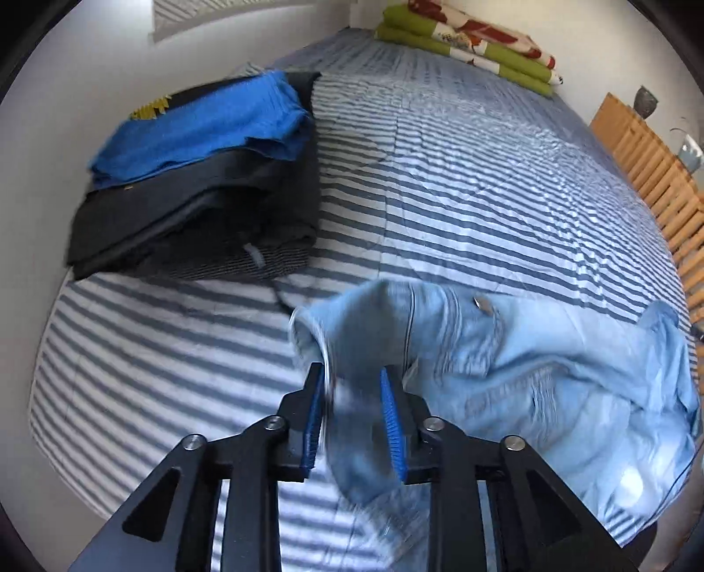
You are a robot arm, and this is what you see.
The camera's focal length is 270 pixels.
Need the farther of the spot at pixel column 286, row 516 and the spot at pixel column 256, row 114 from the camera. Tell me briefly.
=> The spot at pixel column 256, row 114.
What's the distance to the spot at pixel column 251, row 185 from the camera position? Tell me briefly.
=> I'd estimate 18.2 centimetres.
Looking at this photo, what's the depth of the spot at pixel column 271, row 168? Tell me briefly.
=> Looks like 19.1 centimetres.
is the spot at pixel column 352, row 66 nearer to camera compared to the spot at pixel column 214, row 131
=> no
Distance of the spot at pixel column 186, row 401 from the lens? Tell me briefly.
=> I'd say 20.6 centimetres.
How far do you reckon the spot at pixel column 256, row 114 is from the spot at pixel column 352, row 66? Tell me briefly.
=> Around 72.4 centimetres, point to point.
